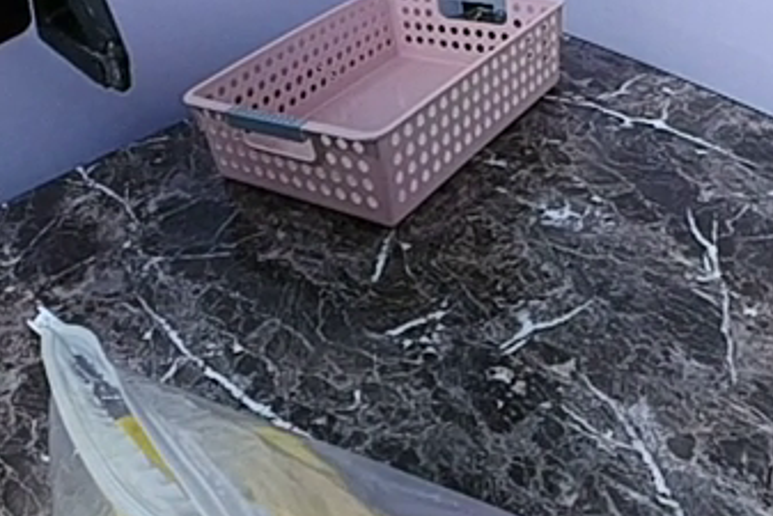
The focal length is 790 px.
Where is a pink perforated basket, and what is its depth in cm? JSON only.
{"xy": [427, 63], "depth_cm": 78.4}
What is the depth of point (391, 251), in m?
0.550
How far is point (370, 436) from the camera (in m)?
0.420
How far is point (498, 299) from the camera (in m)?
0.493
